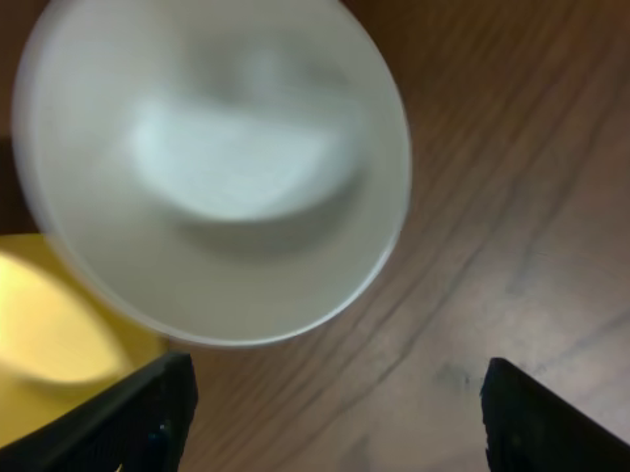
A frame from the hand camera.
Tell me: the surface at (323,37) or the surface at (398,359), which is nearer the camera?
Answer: The surface at (323,37), by the look of it.
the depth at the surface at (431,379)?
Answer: About 19 centimetres from the camera.
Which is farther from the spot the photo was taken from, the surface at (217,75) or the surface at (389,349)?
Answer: The surface at (389,349) is deeper.
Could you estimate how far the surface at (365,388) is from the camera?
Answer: Looks like 20 centimetres.
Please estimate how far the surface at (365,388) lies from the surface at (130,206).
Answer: It's about 13 centimetres.
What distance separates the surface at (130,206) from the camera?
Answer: The camera is 17 centimetres from the surface at (130,206).
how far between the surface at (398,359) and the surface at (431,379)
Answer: It comes to 2 centimetres.
